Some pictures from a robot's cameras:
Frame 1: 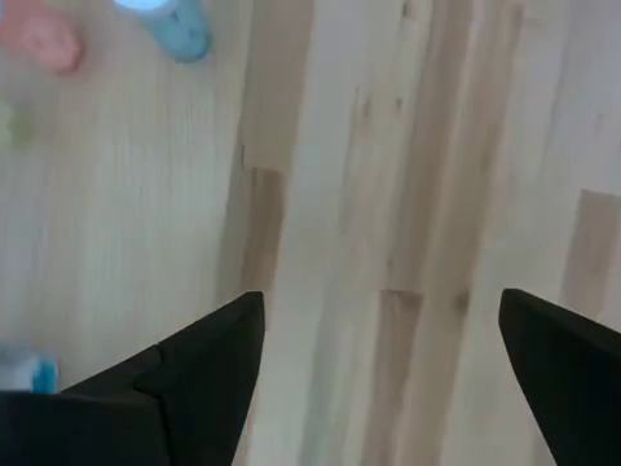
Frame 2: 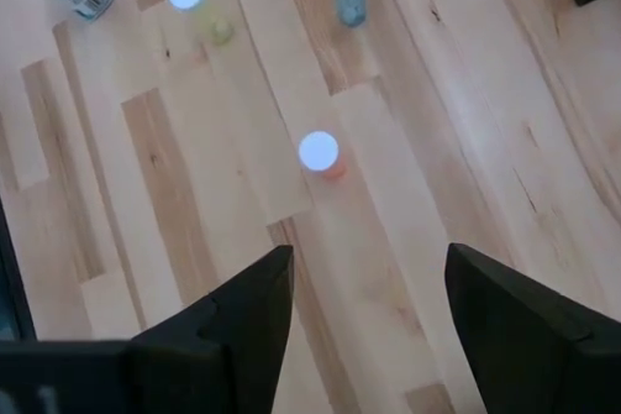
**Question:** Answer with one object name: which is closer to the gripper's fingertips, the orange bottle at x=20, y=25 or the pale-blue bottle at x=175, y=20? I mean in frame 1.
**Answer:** pale-blue bottle

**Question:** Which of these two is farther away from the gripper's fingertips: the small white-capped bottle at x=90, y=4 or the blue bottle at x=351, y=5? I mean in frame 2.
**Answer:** small white-capped bottle

